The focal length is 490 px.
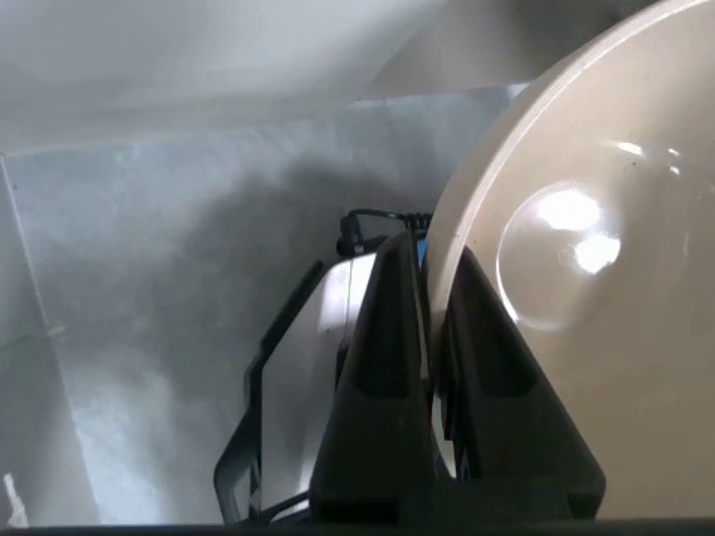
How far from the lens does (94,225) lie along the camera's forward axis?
2.024ft

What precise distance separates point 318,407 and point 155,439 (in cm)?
30.3

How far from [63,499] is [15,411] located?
0.440 ft

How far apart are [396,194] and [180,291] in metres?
0.35

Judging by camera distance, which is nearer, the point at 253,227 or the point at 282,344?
the point at 282,344

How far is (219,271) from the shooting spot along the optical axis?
0.67 m

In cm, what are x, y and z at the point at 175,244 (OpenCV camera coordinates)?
(-23.9, -3.0, 65.2)

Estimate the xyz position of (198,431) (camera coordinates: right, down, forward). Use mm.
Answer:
(-224, 232, 696)

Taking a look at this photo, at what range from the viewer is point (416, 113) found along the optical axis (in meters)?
0.76

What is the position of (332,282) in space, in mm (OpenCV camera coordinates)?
(-25, 15, 502)

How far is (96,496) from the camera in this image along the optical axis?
2.151 feet

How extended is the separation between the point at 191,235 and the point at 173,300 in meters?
0.09

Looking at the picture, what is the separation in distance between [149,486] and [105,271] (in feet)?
1.00

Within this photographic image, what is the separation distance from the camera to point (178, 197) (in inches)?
25.52

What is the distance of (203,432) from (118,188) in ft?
1.16

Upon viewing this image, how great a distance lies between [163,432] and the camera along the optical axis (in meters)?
0.68

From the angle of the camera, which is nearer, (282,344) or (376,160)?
(282,344)

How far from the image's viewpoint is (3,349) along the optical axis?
515mm

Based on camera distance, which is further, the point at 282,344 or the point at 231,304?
the point at 231,304

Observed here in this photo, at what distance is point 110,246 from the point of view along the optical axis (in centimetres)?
62.7

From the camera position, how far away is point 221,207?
666mm
